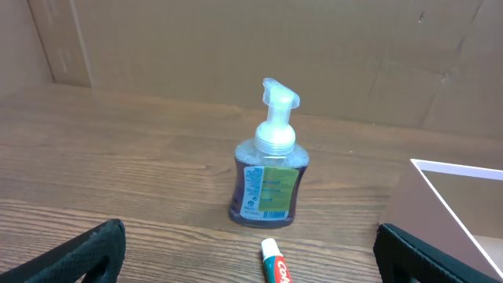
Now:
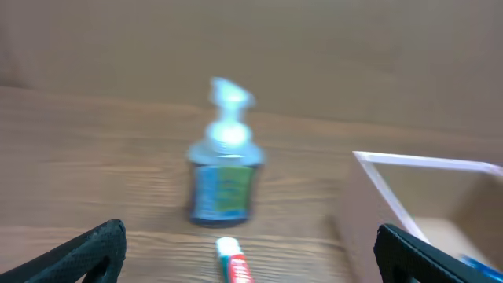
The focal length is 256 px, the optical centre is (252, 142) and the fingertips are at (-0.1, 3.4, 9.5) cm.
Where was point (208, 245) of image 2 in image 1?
[250, 245]
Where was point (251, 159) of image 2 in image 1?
[297, 161]
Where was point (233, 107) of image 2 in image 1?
[282, 108]
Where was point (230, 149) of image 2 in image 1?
[277, 150]
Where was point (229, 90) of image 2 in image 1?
[279, 91]
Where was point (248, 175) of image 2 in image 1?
[294, 177]
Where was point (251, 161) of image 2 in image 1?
[296, 163]
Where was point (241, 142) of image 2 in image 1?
[288, 144]
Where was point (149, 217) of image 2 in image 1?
[193, 212]
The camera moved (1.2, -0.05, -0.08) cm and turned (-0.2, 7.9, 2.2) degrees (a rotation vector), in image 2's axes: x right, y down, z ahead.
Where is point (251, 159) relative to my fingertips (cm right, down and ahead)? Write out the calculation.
Same point in image 1: (297, 161)
Lens distortion: small
Corrected for the turn = (297, 161) rotated by (0.2, -7.9, -2.2) degrees = (262, 159)
Parallax in x = 262 - 251 = 11 px
Pixels from centre = 262 - 252 = 10 px
Depth = (focal length * move right - pixels from centre * move ahead) / parallax = (256 * 1.2 - 10 * (-0.08)) / 11 = (307.2 - (-0.8)) / 11 = 308 / 11 = 28.0 cm
Right of the camera = (x - centre x) * depth / focal length = (251 - 252) * 28.0 / 256 = -0.1 cm
Down from the camera = (y - centre y) * depth / focal length = (159 - 142) * 28.0 / 256 = 1.9 cm
From the fingertips = (right, down, depth) - fingertips = (-0.1, 1.9, 28.0) - (-0.1, 3.4, 9.5) = (0.0, -1.5, 18.5) cm
Would the fingertips close on that exact spot? no
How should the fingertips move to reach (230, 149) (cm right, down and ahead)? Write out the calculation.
Same point in image 1: (277, 150)
Lens distortion: small
Corrected for the turn = (277, 150) rotated by (0.2, -7.9, -2.2) degrees = (242, 149)
Parallax in x = 242 - 230 = 12 px
Pixels from centre = 242 - 252 = -10 px
Depth = (focal length * move right - pixels from centre * move ahead) / parallax = (256 * 1.2 - (-10) * (-0.08)) / 12 = (307.2 - 0.8) / 12 = 306.4 / 12 = 25.5 cm
Right of the camera = (x - centre x) * depth / focal length = (230 - 252) * 25.5 / 256 = -2.2 cm
Down from the camera = (y - centre y) * depth / focal length = (149 - 142) * 25.5 / 256 = 0.7 cm
From the fingertips = (right, down, depth) - fingertips = (-2.2, 0.7, 25.5) - (-0.1, 3.4, 9.5) = (-2.1, -2.7, 16.0) cm
Would the fingertips close on that exact spot? no
